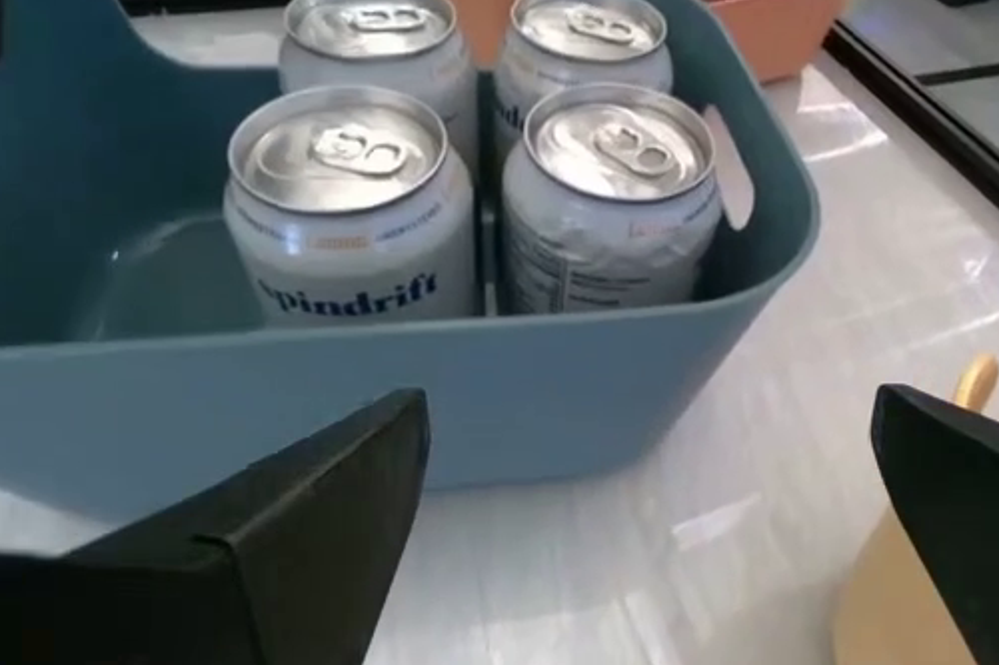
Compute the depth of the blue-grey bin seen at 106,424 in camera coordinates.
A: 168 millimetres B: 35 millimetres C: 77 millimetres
A
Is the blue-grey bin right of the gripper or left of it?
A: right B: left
B
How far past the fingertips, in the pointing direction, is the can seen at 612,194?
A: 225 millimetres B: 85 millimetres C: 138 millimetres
B
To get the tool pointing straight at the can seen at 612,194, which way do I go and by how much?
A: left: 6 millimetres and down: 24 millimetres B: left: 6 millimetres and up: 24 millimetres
B
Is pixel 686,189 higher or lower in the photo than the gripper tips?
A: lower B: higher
B
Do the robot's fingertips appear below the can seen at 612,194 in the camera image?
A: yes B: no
A
